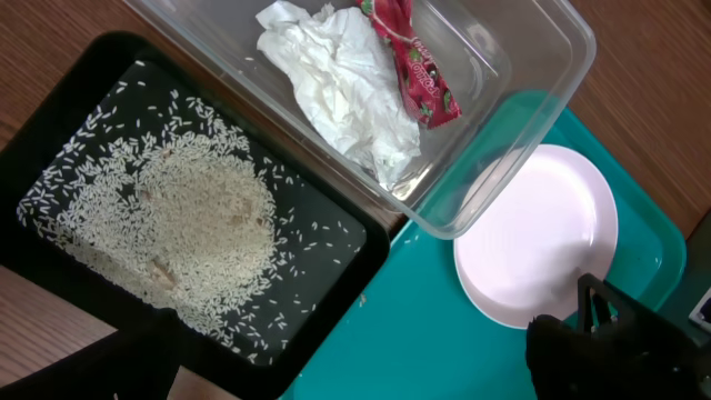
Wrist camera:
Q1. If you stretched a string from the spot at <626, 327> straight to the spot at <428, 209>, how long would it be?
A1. 19.4 centimetres.

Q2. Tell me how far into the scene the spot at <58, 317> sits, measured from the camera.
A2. 29.9 centimetres.

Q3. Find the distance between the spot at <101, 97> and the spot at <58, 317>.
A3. 18.7 centimetres.

